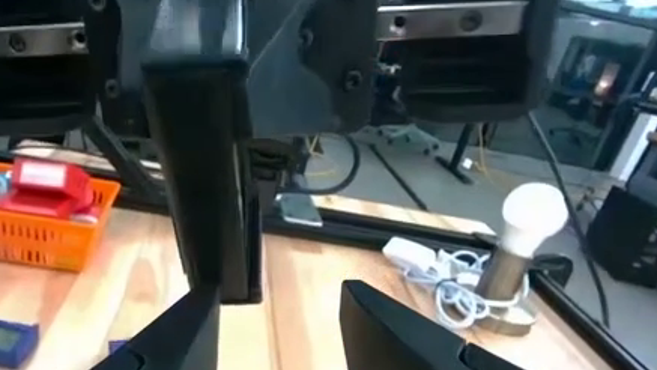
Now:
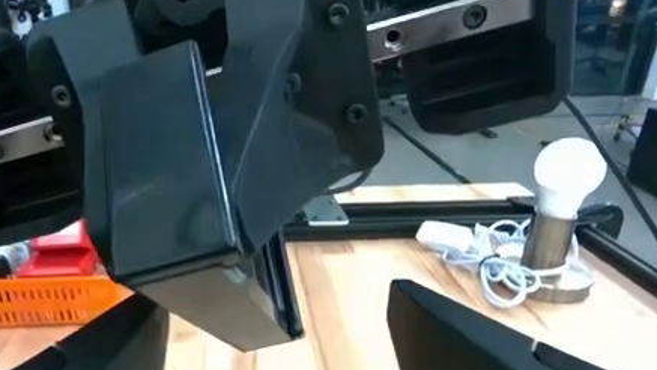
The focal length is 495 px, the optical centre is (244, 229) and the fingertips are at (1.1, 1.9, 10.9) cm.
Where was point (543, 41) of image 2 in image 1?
[523, 58]
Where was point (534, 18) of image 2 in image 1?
[520, 34]
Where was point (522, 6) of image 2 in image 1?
[512, 22]
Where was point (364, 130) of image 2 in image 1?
[357, 97]
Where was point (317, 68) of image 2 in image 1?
[328, 31]
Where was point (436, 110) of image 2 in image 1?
[422, 98]
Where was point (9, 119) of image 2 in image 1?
[38, 19]
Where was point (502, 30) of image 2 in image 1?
[492, 39]
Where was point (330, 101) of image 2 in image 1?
[333, 63]
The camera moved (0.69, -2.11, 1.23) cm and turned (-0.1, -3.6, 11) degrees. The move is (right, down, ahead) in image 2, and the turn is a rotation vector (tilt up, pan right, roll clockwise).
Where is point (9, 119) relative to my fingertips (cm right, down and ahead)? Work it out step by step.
In image 1: (38, 19)
Lens distortion: small
Without the rotation = (38, 19) rotated by (0.1, 3.6, -11) degrees = (38, 63)
Shift in y = 63 - 119 = -56 px
Pixels from centre = 63 - 229 = -166 px
Depth = (focal length * move down - pixels from centre * move ahead) / shift = (495 * (-2.11) - (-166) * 1.23) / (-56) = (-1044.45 - (-204.18)) / (-56) = -840.27 / (-56) = 15.0 cm
Right of the camera = (x - centre x) * depth / focal length = (9 - 244) * 15.0 / 495 = -7.1 cm
Down from the camera = (y - centre y) * depth / focal length = (119 - 229) * 15.0 / 495 = -3.3 cm
Offset = (right, down, depth) - fingertips = (-7.1, -3.3, 15.0) - (1.1, 1.9, 10.9) = (-8.2, -5.2, 4.1) cm
If I closed now, would that point be between the fingertips? no
